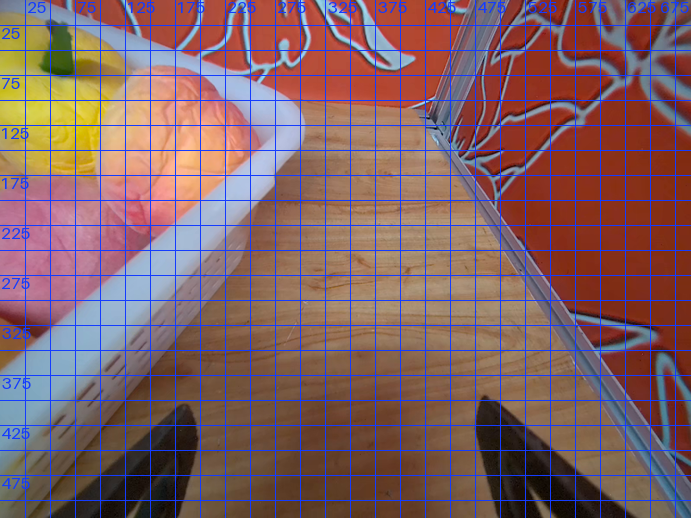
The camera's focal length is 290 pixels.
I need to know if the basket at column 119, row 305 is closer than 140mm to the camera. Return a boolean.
true
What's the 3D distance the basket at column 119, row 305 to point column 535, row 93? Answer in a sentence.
It comes to 425mm.
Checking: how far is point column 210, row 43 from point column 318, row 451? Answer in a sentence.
They're about 442mm apart.
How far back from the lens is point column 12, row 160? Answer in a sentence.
The depth is 139mm.
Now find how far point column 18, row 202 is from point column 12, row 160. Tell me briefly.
About 47mm.
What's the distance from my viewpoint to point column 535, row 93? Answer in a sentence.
The camera is 336mm from point column 535, row 93.
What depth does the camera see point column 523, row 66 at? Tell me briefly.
Around 351mm.
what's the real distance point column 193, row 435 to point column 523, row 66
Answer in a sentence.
That's roughly 456mm.
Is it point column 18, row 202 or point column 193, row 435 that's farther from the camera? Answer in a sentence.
That would be point column 18, row 202.
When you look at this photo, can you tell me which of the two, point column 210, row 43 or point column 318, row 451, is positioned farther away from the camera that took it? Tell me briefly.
Point column 210, row 43, I'd say.
